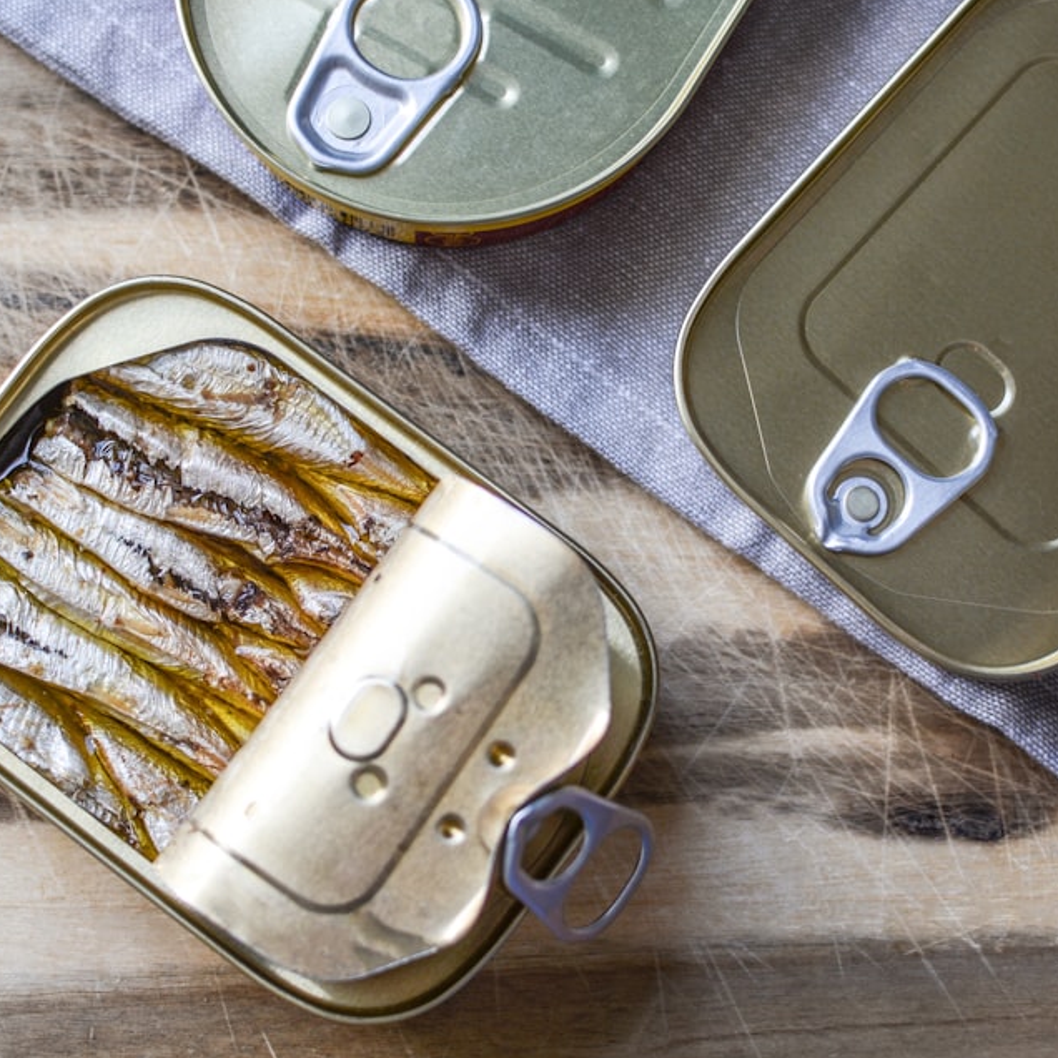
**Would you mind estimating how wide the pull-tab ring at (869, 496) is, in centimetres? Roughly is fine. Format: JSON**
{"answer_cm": 2}

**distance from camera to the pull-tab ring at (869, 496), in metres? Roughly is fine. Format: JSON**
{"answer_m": 0.23}

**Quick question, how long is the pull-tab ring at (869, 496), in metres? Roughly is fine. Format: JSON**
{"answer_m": 0.03}

